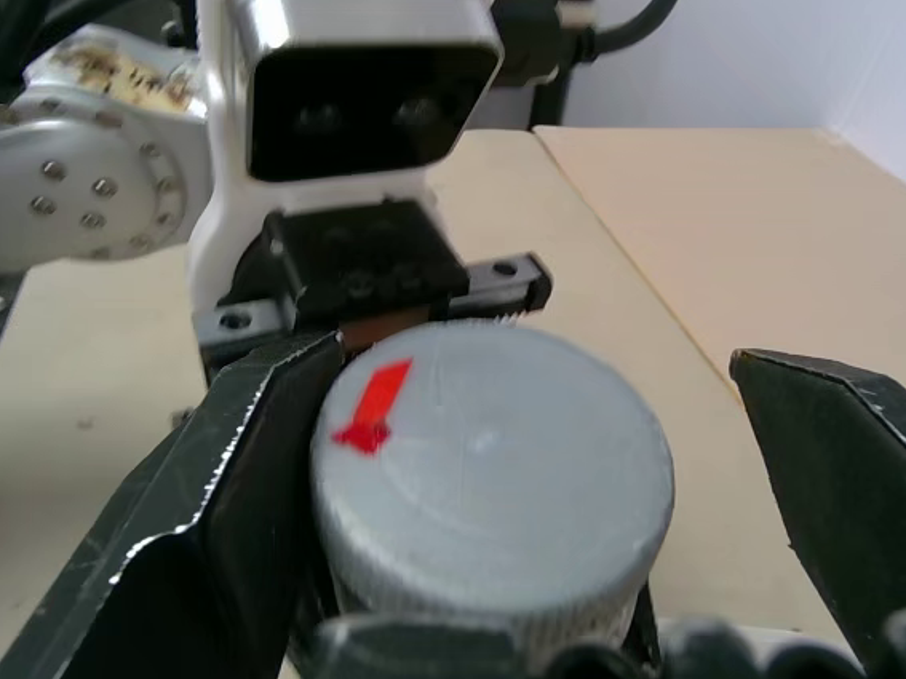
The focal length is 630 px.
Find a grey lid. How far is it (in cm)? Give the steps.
Position in the image: (513, 499)
Edges: (312, 451), (673, 497)
Span in pixels = sqrt((673 - 312)**2 + (497 - 451)**2) = 364 px
Real span ~ 4.6 cm
Depth = focal length * real span / span in pixels = 630 * 4.6 / 364 = 8.0 cm
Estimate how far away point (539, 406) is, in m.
0.086
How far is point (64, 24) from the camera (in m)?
0.153
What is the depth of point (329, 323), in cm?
11.9
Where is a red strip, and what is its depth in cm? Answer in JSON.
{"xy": [368, 432], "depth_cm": 8.0}
